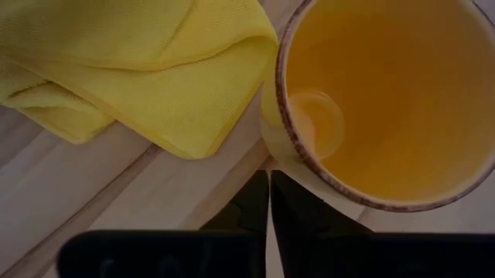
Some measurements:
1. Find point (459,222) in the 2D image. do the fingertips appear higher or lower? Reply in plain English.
The fingertips are higher in the 2D image.
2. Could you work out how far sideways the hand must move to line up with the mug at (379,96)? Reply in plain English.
That's 6.5 cm to the right.
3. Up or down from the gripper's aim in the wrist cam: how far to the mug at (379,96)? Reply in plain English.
Jog 3.1 cm up.
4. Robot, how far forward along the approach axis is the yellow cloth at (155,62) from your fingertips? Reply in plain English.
7.5 cm.
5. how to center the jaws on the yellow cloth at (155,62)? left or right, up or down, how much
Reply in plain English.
Slide 7.2 cm to the left and 4.8 cm up.
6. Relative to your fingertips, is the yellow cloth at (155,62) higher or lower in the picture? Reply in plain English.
In the picture, the yellow cloth at (155,62) appears higher than the fingertips.
